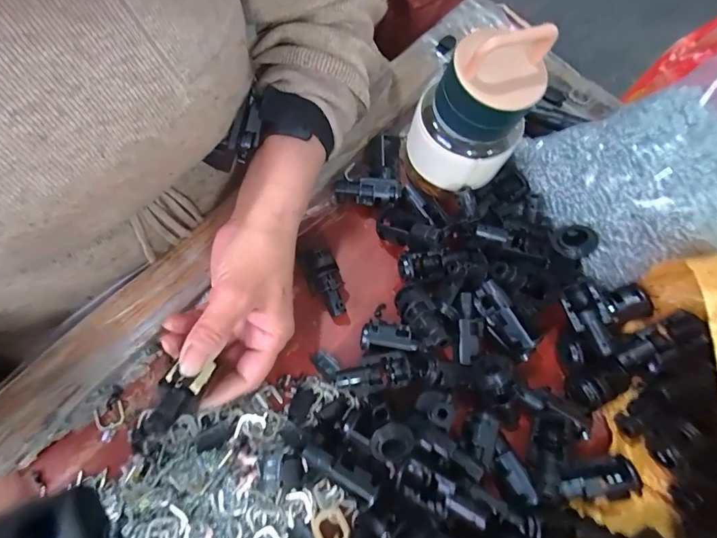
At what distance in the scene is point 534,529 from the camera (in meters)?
0.246

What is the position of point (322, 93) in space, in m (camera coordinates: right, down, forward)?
(-0.024, -0.116, 0.260)

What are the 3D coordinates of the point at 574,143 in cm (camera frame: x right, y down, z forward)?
(15.5, -9.0, 29.1)

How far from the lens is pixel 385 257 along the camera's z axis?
0.325 meters

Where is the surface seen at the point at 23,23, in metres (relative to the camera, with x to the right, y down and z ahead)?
(-0.124, -0.091, 0.141)

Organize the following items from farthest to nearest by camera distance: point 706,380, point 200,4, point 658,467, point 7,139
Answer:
point 658,467
point 706,380
point 200,4
point 7,139

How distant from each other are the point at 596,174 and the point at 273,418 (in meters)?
0.276

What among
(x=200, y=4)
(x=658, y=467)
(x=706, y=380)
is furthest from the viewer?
(x=658, y=467)

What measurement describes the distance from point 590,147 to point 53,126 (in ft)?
1.024

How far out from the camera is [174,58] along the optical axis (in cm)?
17.8

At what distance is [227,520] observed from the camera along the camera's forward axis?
0.245 metres

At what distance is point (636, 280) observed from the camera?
0.974 feet

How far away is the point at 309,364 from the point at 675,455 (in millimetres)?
251

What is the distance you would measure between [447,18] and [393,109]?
122 mm

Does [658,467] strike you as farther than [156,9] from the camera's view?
Yes

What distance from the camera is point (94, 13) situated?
153 mm

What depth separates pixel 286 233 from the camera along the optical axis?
0.239 m

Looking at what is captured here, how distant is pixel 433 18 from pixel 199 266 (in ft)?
2.158

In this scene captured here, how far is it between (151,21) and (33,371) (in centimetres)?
24.0

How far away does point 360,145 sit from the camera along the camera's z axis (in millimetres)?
343

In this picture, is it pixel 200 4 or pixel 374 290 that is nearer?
pixel 200 4

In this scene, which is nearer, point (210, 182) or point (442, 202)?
point (210, 182)

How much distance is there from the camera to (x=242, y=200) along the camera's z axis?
256 mm
